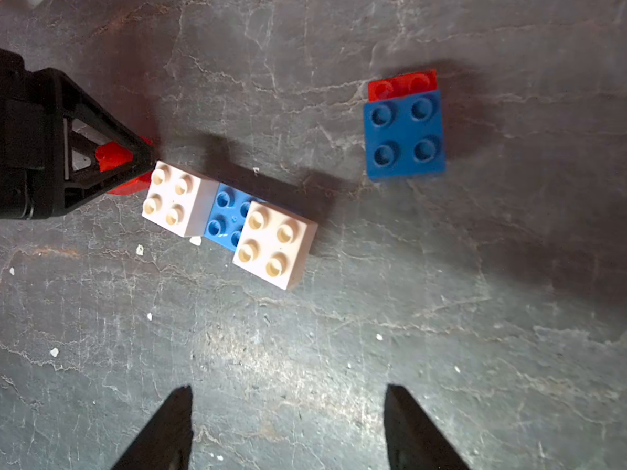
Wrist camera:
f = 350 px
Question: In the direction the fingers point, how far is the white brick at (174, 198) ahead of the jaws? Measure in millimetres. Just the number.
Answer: 113

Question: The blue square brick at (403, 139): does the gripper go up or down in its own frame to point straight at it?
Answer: up

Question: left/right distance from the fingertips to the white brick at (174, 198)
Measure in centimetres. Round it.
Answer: left by 6

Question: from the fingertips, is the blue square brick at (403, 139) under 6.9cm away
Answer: nope

